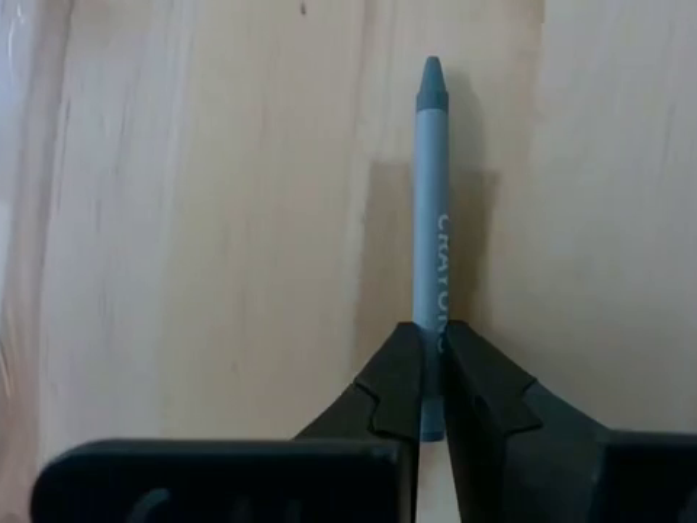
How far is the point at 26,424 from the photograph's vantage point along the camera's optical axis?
13.2 centimetres

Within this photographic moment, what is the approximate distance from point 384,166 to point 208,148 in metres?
0.05

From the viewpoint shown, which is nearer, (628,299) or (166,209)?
(628,299)

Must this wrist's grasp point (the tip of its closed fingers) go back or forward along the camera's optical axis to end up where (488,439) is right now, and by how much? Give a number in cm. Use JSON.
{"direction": "back", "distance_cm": 4.5}

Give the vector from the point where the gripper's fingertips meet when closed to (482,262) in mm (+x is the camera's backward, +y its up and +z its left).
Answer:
(-5, 20, -13)

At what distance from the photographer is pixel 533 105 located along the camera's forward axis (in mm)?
112

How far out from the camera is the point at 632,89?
108 millimetres

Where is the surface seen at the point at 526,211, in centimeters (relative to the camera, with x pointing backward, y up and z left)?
(-11.1, 1.2, -4.3)

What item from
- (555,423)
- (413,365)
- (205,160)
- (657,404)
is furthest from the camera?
(205,160)

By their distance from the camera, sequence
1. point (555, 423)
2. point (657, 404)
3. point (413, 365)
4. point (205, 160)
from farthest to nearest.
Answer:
1. point (205, 160)
2. point (657, 404)
3. point (413, 365)
4. point (555, 423)

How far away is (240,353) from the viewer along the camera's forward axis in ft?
0.40

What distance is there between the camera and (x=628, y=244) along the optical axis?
107mm

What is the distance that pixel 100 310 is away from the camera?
129mm

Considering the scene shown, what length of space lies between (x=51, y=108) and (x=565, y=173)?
0.14 metres

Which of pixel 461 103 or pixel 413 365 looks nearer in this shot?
pixel 413 365

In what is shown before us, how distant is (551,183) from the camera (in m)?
0.11

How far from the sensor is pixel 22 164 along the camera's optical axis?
0.13m

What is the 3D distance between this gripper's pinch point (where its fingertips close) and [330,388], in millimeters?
29

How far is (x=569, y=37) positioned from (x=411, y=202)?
0.184 ft

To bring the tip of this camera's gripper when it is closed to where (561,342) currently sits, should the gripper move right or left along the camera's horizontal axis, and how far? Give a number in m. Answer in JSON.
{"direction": "right", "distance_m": 0.031}

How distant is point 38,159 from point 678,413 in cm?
17.6

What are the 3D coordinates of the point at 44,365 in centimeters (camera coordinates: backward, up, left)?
(-13.1, -2.8, 8.0)

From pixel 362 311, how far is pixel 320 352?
1.5 cm

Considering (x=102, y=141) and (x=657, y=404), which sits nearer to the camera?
(x=657, y=404)

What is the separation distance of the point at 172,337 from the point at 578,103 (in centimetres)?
11.8

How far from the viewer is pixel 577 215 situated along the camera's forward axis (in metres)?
0.11

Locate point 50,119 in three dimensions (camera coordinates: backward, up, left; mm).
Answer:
(-133, 38, 80)
